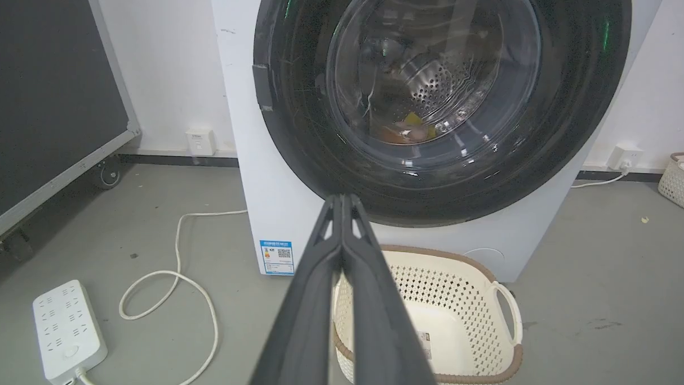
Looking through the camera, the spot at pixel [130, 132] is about one thousand thirty-five millimetres away.
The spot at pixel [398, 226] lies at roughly five hundred twelve millimetres from the camera.
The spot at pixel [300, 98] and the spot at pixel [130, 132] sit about nine hundred eighty-three millimetres from each other.
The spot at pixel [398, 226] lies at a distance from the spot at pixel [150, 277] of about six hundred thirty-nine millimetres.
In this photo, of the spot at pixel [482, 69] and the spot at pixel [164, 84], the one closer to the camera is the spot at pixel [482, 69].
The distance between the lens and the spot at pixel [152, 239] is eight hundred thirteen millimetres.
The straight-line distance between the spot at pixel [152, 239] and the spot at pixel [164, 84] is five hundred sixty-four millimetres.
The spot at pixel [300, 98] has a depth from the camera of four hundred three millimetres.
